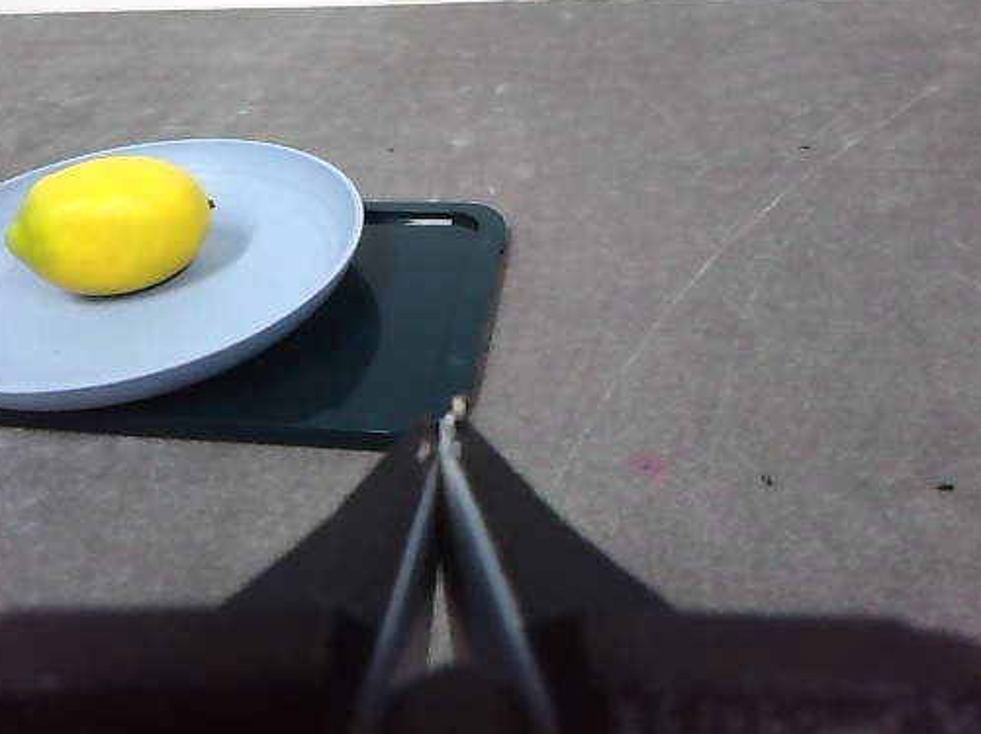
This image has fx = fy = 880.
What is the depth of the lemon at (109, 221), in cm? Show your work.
Real size ≈ 5.6 cm
Opposite edges: (109, 157), (109, 296)
Size in pixels = 296 − 157 = 139 px
Depth = focal length × real size ÷ size in pixels = 880 × 5.6 ÷ 139 = 35.5 cm
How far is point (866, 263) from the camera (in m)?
0.374
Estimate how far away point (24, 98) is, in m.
0.612
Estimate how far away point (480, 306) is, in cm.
35.6
